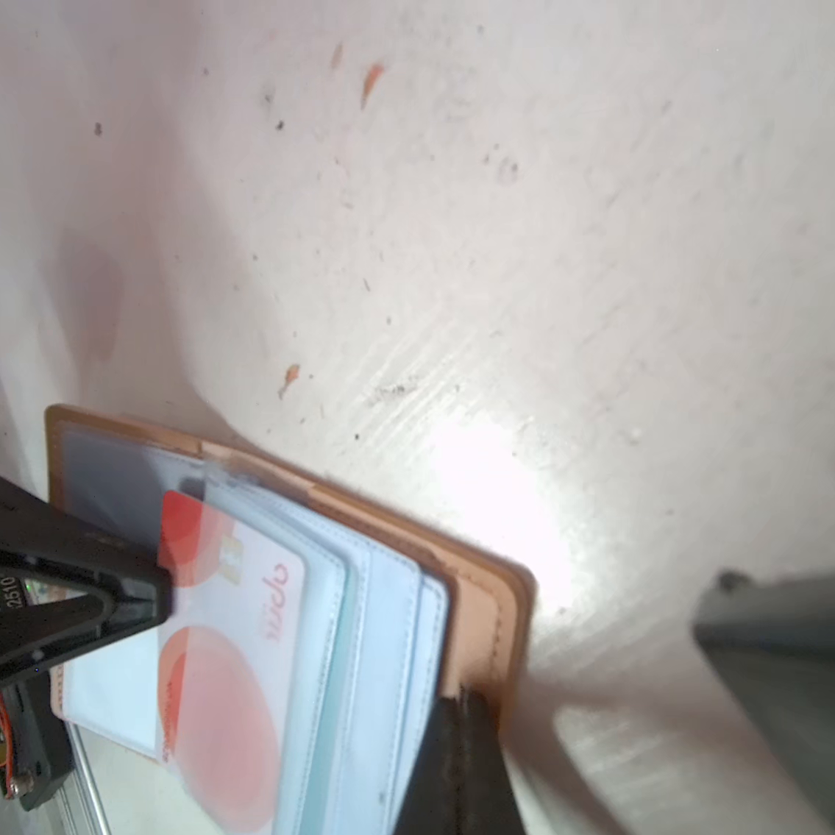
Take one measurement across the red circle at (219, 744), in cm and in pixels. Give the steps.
True size ≈ 5.5 cm
Edge pixels: (210, 628), (227, 830)
Size in pixels = √((227 - 210)² + (830 - 628)²) = 203 px
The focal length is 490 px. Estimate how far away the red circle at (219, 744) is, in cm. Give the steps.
Distance = focal length · true size / size in pixels = 490 · 5.5 / 203 = 13.3 cm
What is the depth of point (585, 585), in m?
0.082
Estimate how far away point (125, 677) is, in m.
0.161
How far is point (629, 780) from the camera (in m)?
0.081
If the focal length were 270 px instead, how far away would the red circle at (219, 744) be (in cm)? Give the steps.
Distance = focal length · true size / size in pixels = 270 · 5.5 / 203 = 7.3 cm
